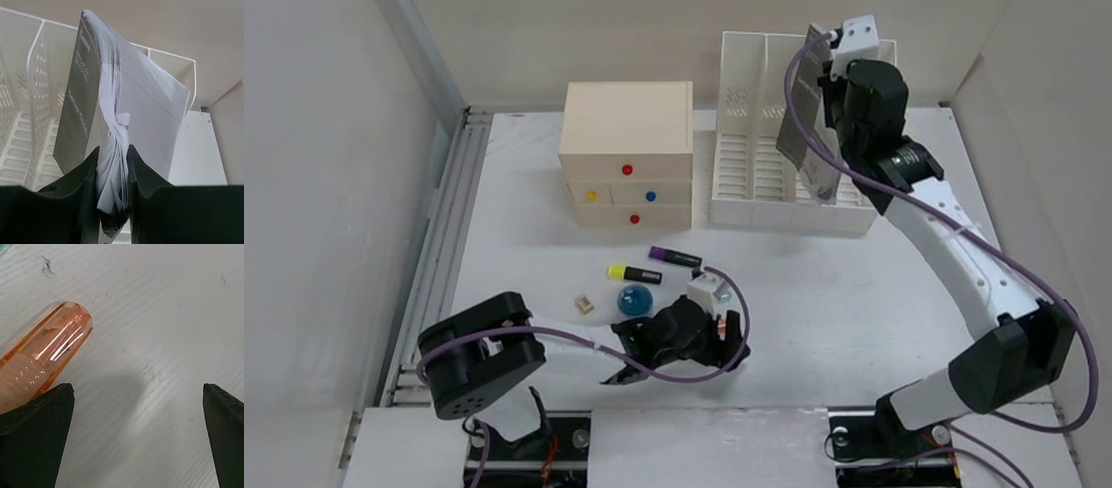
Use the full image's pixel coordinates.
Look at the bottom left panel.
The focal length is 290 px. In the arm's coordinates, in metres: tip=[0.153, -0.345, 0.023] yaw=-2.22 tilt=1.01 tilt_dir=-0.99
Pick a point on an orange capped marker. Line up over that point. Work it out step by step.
Orange capped marker: pixel (19, 369)
Where the gripper would land: (120, 387)
Offset right in the image ≈ -0.055 m
Offset up in the image ≈ 0.011 m
Image right, in the arm's axes = (cos(yaw), sin(yaw)) = (cos(-2.22), sin(-2.22)) = (-0.605, -0.797)
Image up, in the arm's axes = (-sin(yaw), cos(yaw)) = (0.797, -0.605)
Move = offset right * image right + offset up * image up = -0.055 * (-0.605, -0.797) + 0.011 * (0.797, -0.605) = (0.042, 0.037) m
Target = tip + move = (0.153, -0.345) + (0.042, 0.037) = (0.195, -0.308) m
Length of the move = sqrt(0.042^2 + 0.037^2) = 0.056 m
Lined up before moving (within 0.02 m)? 0.056 >= 0.02, so no
